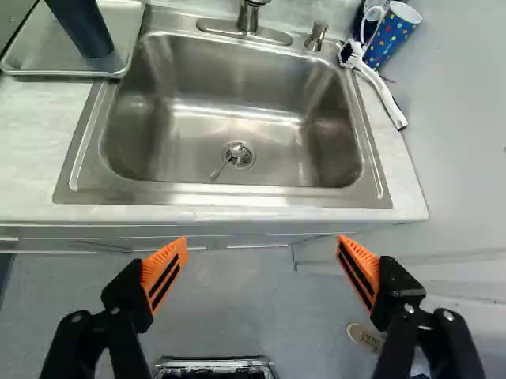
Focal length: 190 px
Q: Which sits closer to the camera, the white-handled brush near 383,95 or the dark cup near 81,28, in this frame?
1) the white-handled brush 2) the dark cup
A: 2)
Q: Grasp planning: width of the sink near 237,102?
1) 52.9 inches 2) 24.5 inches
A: 2)
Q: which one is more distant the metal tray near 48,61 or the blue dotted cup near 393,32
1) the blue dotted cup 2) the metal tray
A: 1)
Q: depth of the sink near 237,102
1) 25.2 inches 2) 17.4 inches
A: 1)
